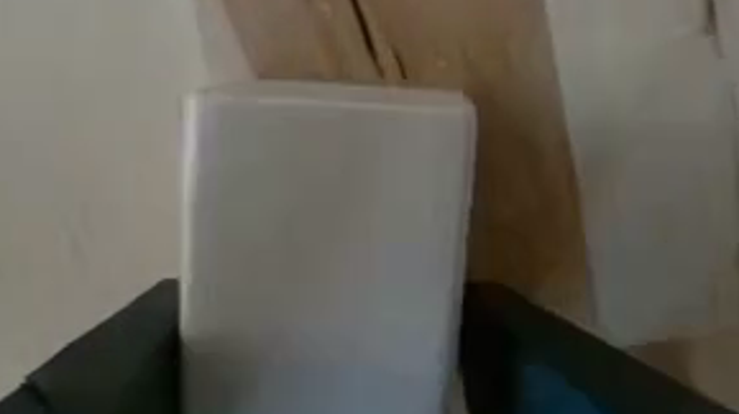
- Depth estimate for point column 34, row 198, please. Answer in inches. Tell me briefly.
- Point column 34, row 198 sits about 4.5in away.
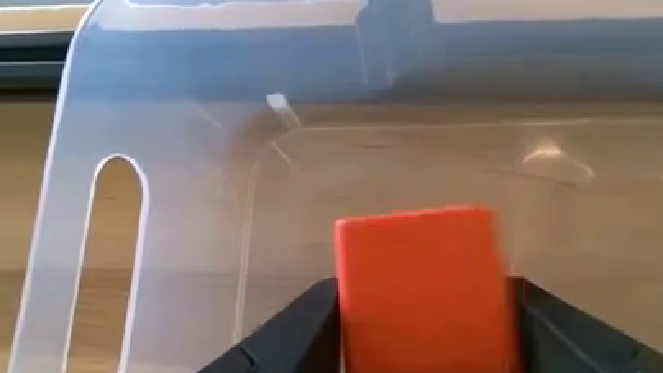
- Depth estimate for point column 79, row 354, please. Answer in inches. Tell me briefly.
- Point column 79, row 354 sits about 7.6in away.
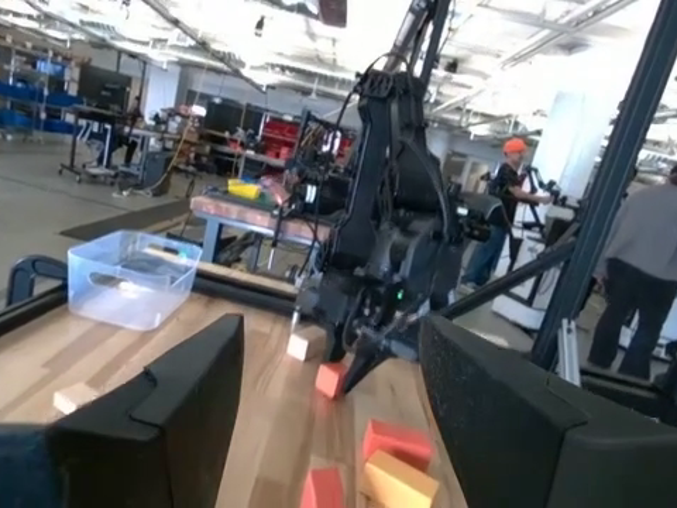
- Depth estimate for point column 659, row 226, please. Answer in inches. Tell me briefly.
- Point column 659, row 226 sits about 109.9in away.
